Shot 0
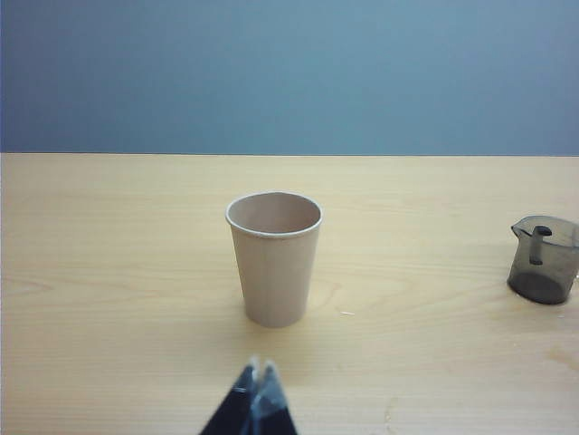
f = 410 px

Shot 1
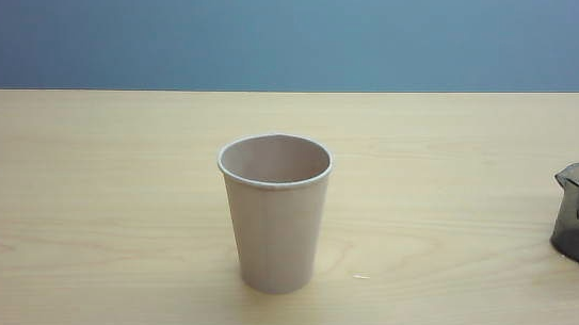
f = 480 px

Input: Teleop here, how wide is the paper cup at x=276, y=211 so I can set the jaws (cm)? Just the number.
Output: 6
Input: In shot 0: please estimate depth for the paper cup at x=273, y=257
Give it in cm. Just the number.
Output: 30
